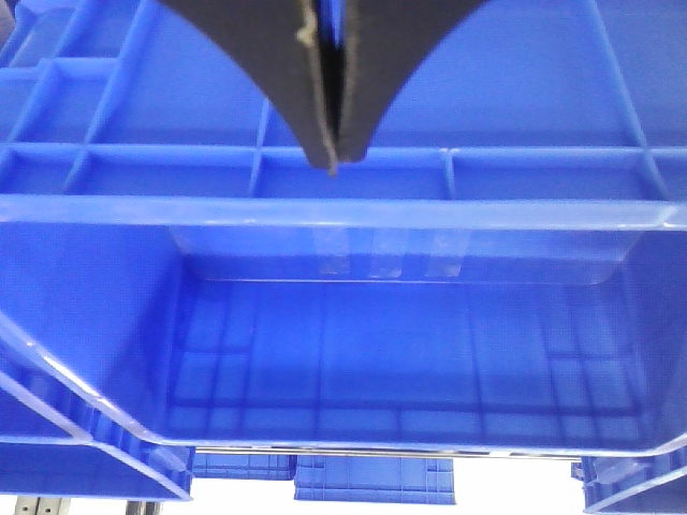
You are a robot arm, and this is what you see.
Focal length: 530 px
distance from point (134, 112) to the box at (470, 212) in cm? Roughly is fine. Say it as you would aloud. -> fourteen centimetres
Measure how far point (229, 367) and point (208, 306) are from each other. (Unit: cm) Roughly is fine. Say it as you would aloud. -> seven centimetres
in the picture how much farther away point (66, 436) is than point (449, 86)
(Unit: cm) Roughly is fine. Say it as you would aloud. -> twenty-three centimetres
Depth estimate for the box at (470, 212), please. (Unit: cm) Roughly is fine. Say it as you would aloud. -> eighteen centimetres
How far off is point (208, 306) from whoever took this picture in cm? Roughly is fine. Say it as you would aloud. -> fifty-one centimetres
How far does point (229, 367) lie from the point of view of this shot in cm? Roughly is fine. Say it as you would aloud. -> forty-eight centimetres
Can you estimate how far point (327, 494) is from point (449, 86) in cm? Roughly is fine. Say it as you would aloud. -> one hundred thirty-three centimetres
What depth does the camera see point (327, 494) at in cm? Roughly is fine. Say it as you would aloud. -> one hundred thirty-seven centimetres
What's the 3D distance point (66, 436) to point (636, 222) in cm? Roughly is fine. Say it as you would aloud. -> forty-six centimetres
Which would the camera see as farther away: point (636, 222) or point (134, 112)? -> point (134, 112)
